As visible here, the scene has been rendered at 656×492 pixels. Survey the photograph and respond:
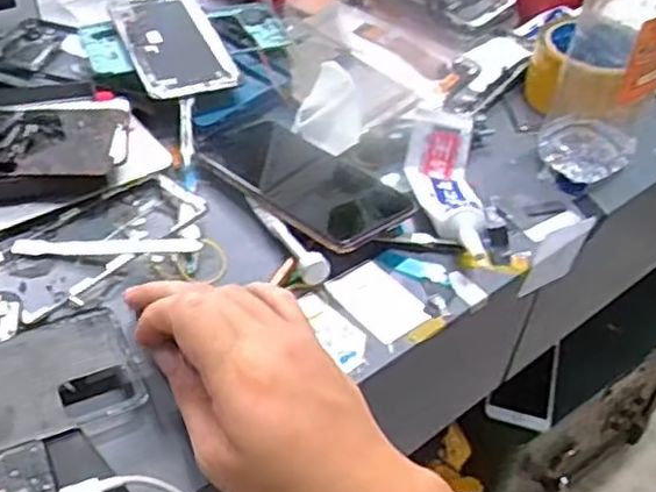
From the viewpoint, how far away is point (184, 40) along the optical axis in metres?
0.621

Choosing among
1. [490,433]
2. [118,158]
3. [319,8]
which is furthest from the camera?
[490,433]

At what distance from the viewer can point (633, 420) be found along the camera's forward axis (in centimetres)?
112.5

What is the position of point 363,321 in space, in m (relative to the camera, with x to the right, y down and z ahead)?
(0.021, 0.046, 0.456)

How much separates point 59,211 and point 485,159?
313mm

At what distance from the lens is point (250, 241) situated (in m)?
0.507

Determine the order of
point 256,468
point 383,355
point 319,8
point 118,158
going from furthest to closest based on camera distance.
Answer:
point 319,8 → point 118,158 → point 383,355 → point 256,468

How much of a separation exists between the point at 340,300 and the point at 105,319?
14.1 centimetres

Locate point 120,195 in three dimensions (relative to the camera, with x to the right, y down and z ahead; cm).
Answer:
(-14.3, -3.4, 52.1)

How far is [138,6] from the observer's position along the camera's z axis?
2.130 feet

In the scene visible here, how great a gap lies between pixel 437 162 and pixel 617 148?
14.4 cm

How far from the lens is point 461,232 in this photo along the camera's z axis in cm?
49.1

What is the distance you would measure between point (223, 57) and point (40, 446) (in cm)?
36.2

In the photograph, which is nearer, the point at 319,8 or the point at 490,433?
the point at 319,8

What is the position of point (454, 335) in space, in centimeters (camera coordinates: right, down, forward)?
(10.5, 7.6, 63.7)

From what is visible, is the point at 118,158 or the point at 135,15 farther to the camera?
the point at 135,15

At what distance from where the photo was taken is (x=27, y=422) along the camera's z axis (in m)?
0.368

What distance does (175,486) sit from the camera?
0.360 m

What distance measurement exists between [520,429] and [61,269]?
24.09 inches

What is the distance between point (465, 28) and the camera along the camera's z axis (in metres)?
0.674

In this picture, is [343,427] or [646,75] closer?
[343,427]

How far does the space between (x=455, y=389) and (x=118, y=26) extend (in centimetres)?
41.3

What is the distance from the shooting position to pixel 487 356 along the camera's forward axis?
0.633 m
